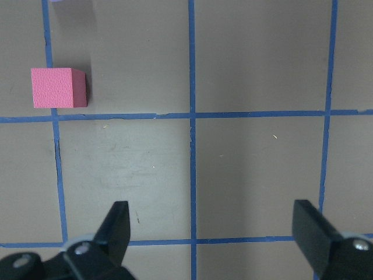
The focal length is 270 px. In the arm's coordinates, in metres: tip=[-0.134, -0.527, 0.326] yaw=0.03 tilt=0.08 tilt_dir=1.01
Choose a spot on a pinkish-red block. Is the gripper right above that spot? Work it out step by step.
Pinkish-red block: pixel (59, 88)
Where the gripper would land: (193, 135)
Gap right in the image ≈ -0.202 m
Gap up in the image ≈ 0.083 m
Image right, in the arm's axes = (cos(yaw), sin(yaw)) = (cos(0.03), sin(0.03)) = (1.000, 0.030)
Image up, in the arm's axes = (-sin(yaw), cos(yaw)) = (-0.030, 1.000)
Move = gap right · image right + gap up · image up = -0.202 · (1.000, 0.030) + 0.083 · (-0.030, 1.000) = (-0.204, 0.077) m
New position = tip + move = (-0.134, -0.527) + (-0.204, 0.077) = (-0.338, -0.450) m
Length of the move = √((-0.204)² + 0.077²) = 0.218 m
Lined up (within 0.02 m)? 0.218 ≥ 0.02, so no
